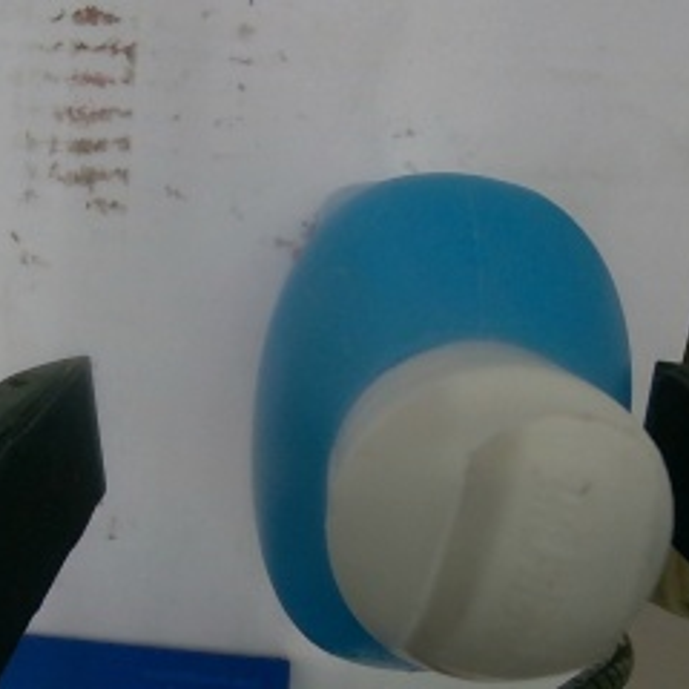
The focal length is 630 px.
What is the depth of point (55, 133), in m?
0.23
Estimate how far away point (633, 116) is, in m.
0.22
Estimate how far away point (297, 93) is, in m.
0.22
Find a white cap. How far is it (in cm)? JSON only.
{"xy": [500, 515], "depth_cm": 5.2}
